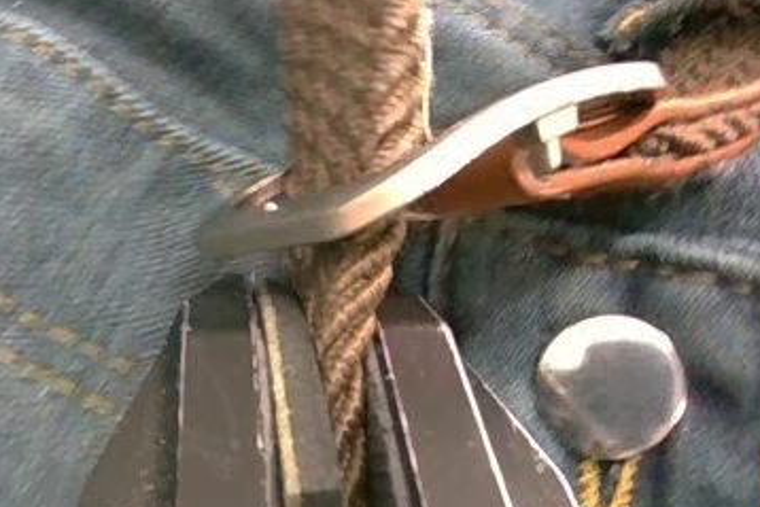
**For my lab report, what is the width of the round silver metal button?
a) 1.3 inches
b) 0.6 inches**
b

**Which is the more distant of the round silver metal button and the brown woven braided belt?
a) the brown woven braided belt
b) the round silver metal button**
b

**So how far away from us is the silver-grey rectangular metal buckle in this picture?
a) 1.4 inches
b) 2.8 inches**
b

